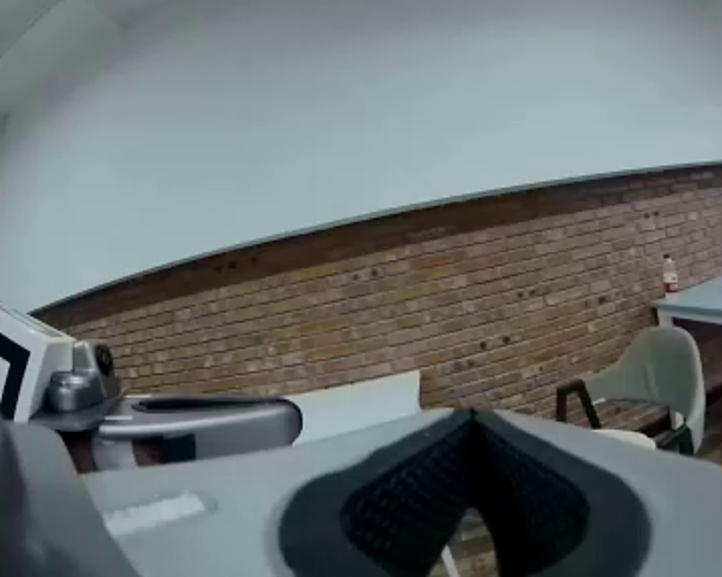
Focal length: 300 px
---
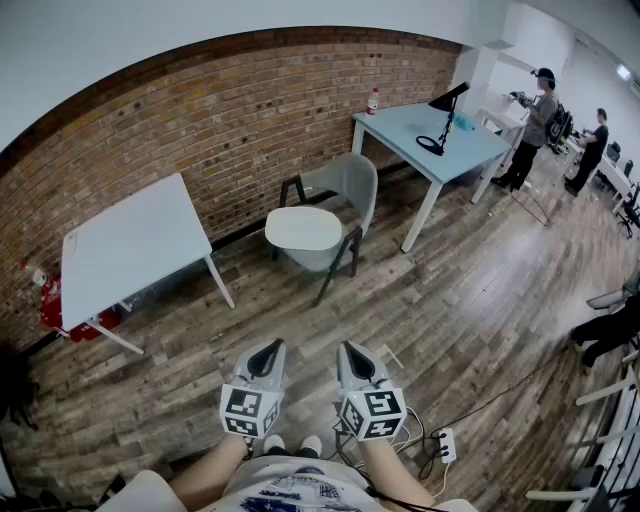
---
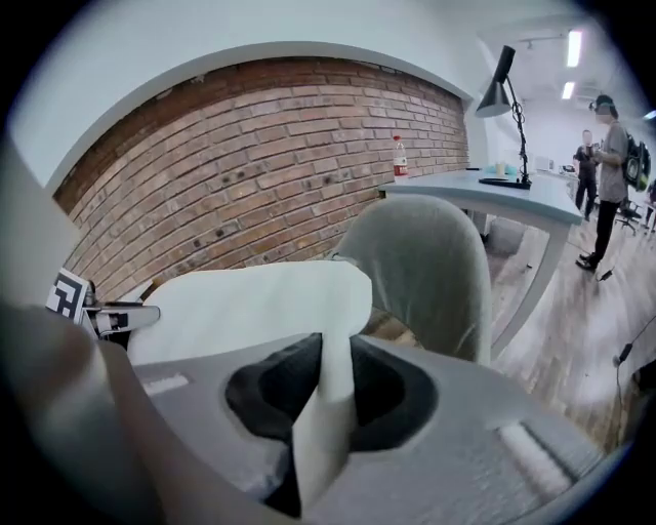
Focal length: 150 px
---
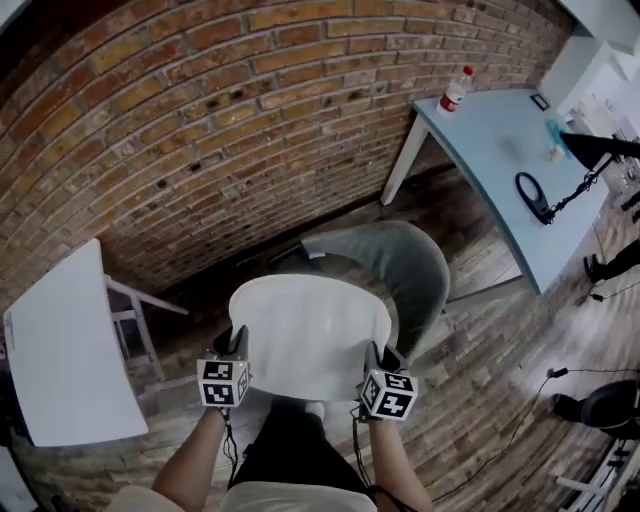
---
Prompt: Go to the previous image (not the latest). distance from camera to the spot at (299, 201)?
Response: 64 centimetres.

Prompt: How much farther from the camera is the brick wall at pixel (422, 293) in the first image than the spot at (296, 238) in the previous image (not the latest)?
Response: 60 centimetres.

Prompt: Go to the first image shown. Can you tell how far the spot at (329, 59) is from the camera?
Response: 123 centimetres.

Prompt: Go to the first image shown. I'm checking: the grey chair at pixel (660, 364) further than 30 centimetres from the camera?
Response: Yes.

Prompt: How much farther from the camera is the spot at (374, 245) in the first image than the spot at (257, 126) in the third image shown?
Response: 87 centimetres.

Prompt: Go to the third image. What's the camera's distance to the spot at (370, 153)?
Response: 68 centimetres.

